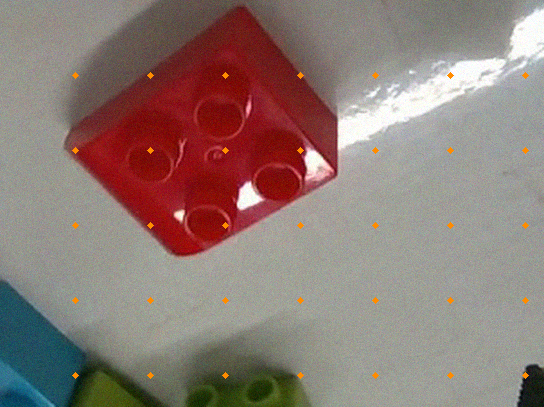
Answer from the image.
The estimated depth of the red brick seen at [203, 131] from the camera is 11.9 centimeters.
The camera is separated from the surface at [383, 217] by 15.4 centimeters.
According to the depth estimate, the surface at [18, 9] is 13.1 centimeters from the camera.
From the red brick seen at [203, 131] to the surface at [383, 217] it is 5.2 centimeters.
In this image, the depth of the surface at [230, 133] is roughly 11.9 centimeters.
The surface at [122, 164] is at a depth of 12.6 centimeters.
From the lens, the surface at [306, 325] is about 17.5 centimeters away.
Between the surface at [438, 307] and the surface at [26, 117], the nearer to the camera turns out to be the surface at [26, 117].
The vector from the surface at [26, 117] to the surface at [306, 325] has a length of 8.2 centimeters.
